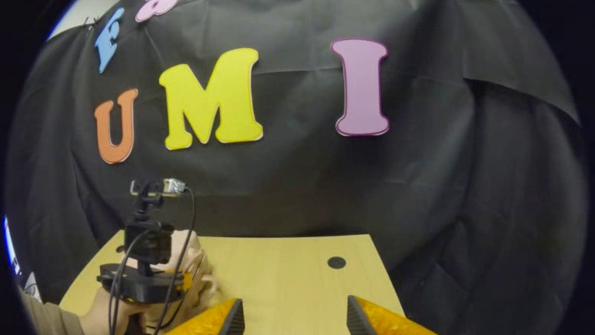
Next: the spot at 327,219 or the spot at 309,276, which is closer to the camera?
Answer:
The spot at 309,276 is closer.
Which is closer to the camera if you compare the spot at 181,202 and the spot at 393,65?
Answer:
I'd say the spot at 393,65.
Figure out whether the spot at 223,188 or the spot at 294,39 is nearer the camera.
Answer:
The spot at 294,39, by the look of it.
Could you work out the distance between the spot at 294,39 and the spot at 309,276?
Answer:
78.7 cm or so.
What's the depth to the spot at 425,118?
Answer:
74.8 cm from the camera.
How far are the spot at 393,65 and the spot at 327,219 from each other?
Answer:
About 61.1 cm, straight-line.
Roughly how far is the spot at 181,202 from the spot at 425,118 in the actual scene?
Answer:
Estimated: 89.1 cm.
